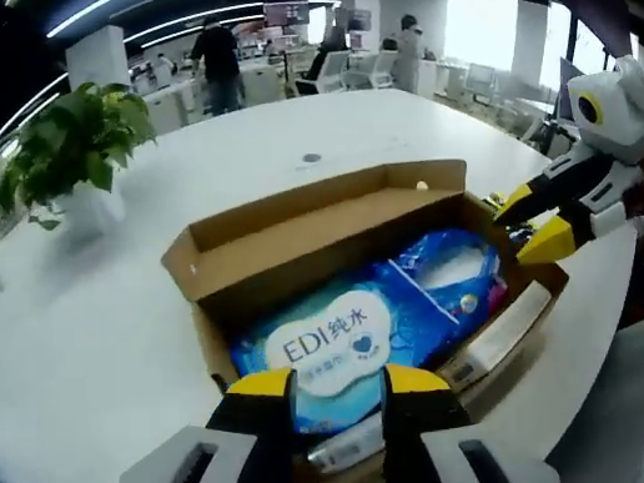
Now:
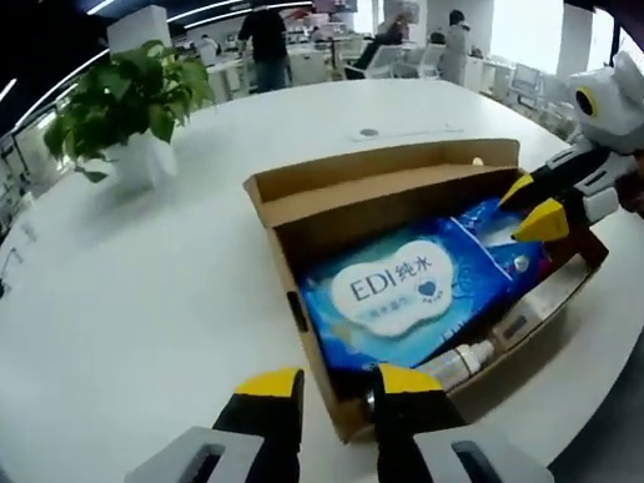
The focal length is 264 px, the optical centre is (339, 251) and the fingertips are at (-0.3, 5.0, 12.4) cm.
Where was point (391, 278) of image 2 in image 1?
[323, 337]
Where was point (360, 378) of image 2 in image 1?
[301, 438]
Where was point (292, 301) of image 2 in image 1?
[218, 381]
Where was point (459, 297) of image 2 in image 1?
[400, 348]
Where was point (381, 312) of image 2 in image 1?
[315, 373]
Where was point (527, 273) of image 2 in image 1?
[475, 313]
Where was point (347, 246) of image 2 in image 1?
[279, 303]
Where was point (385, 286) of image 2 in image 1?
[317, 345]
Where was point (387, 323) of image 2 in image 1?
[322, 384]
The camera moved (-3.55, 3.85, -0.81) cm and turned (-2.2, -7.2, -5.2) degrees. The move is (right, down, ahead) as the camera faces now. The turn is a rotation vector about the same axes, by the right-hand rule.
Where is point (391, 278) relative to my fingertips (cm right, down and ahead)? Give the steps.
Same point in image 1: (323, 337)
Lens distortion: small
With the camera's turn undone = (323, 337) rotated by (2.2, 7.2, 5.2) degrees = (349, 326)
Parallax in y = 326 − 278 = 48 px
Pixels from centre = 326 − 251 = 75 px
Depth = (focal length × move down − pixels from centre × move ahead) ÷ parallax = (264 × 3.85 − 75 × (-0.81)) ÷ 48 = (1016.4 − (-60.75)) ÷ 48 = 1077.15 ÷ 48 = 22.4 cm
Right of the camera = (x − centre x) × depth ÷ focal length = (391 − 339) × 22.4 ÷ 264 = 4.4 cm
Down from the camera = (y − centre y) × depth ÷ focal length = (278 − 251) × 22.4 ÷ 264 = 2.3 cm
Offset = (right, down, depth) − fingertips = (4.4, 2.3, 22.4) − (-0.3, 5.0, 12.4) = (4.7, -2.7, 10.0) cm
Would closing now pinch that exact spot? no
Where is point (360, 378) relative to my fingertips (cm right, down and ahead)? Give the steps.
Same point in image 1: (301, 438)
Lens distortion: too large to triangulate
Estimated depth ≈ 17.8 cm
Right of the camera ≈ 1.5 cm
Down from the camera ≈ 9.4 cm
Offset = (right, down, depth) − fingertips = (1.5, 9.4, 17.8) − (-0.3, 5.0, 12.4) = (1.8, 4.4, 5.4) cm
Would closing now pinch that exact spot? no
